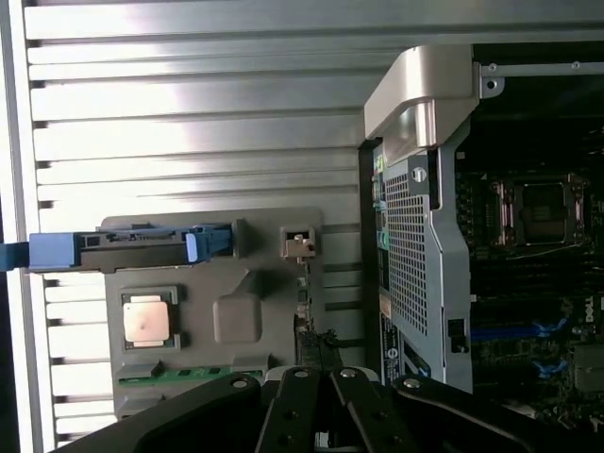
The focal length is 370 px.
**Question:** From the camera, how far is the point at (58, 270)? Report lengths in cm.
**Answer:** 21.7 centimeters or so.

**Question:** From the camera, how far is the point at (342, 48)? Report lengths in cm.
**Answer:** 37.3 centimeters or so.

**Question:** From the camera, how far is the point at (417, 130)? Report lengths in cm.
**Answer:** 22.5 centimeters or so.

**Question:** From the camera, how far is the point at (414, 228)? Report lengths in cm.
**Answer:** 25.9 centimeters or so.

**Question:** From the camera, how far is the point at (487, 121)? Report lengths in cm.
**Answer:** 35.9 centimeters or so.

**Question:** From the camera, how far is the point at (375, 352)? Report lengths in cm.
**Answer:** 37.1 centimeters or so.

